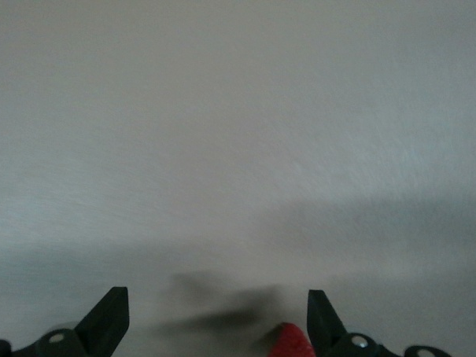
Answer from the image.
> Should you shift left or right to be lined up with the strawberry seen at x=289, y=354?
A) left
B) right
B)
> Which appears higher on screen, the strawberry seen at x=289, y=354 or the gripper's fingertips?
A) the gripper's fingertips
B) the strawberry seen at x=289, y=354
A)
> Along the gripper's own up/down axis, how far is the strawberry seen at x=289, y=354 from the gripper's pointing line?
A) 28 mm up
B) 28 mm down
B)
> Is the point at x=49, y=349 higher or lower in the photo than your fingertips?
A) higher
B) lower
B)
